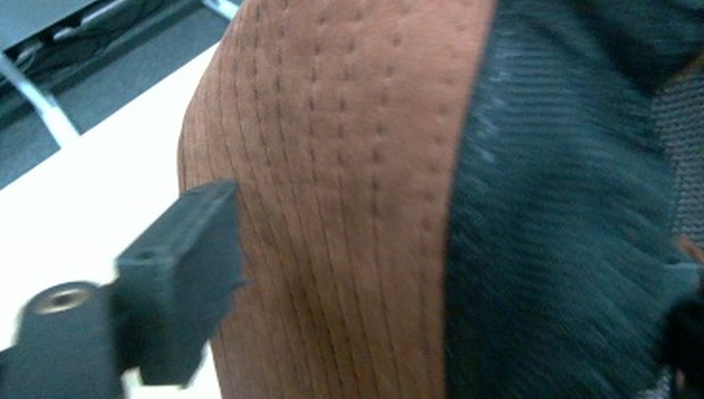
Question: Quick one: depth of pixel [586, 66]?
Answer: 7.2 centimeters

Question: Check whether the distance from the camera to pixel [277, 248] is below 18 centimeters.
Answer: Yes

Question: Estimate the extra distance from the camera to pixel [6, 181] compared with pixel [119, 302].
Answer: 122.3 centimeters

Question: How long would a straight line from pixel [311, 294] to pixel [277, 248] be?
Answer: 1.6 centimeters

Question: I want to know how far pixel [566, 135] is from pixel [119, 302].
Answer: 7.8 centimeters

